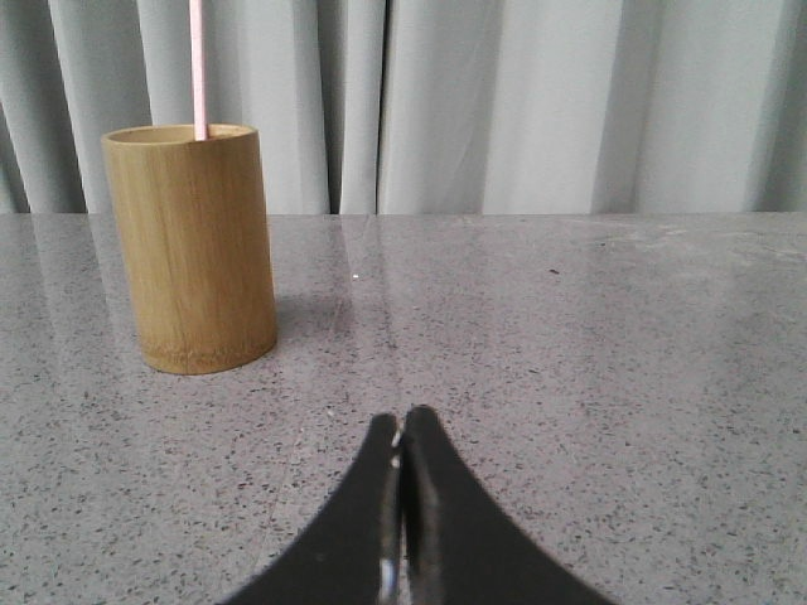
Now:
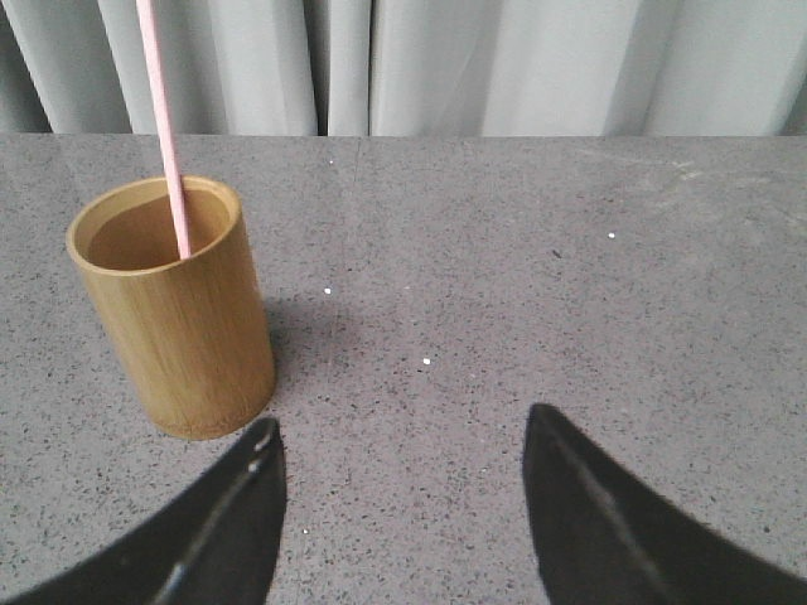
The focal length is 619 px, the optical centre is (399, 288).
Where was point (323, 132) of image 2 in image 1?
[334, 212]
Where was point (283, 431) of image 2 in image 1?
[280, 369]
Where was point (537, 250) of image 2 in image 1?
[535, 269]
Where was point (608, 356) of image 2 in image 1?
[610, 326]
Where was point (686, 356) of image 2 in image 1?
[689, 326]
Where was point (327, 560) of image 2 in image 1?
[319, 450]
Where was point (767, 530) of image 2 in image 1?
[796, 431]
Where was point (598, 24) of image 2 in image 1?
[575, 111]
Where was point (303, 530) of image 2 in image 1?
[295, 430]
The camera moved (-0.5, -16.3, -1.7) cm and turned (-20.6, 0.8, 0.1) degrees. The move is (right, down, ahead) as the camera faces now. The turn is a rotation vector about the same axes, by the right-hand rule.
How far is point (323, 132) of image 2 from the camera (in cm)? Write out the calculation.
Same point in image 1: (334, 212)
Lens distortion: small
With the camera's turn undone = (334, 212) rotated by (20.6, -0.8, -0.1) degrees = (316, -36)
Shift in y = -36 - 132 = -168 px
Pixels from centre = -36 - 288 = -324 px
Depth = (focal length * move down - pixels from centre * move ahead) / shift = (619 * (-16.3) - (-324) * (-1.7)) / (-168) = (-10089.7 - 550.8) / (-168) = -10640.5 / (-168) = 63.3 cm
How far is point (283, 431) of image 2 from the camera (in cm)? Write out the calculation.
Same point in image 1: (280, 369)
Lens distortion: small
With the camera's turn undone = (280, 369) rotated by (20.6, -0.8, -0.1) degrees = (269, 144)
Shift in y = 144 - 431 = -287 px
Pixels from centre = 144 - 288 = -144 px
Depth = (focal length * move down - pixels from centre * move ahead) / shift = (619 * (-16.3) - (-144) * (-1.7)) / (-287) = (-10089.7 - 244.8) / (-287) = -10334.5 / (-287) = 36.0 cm
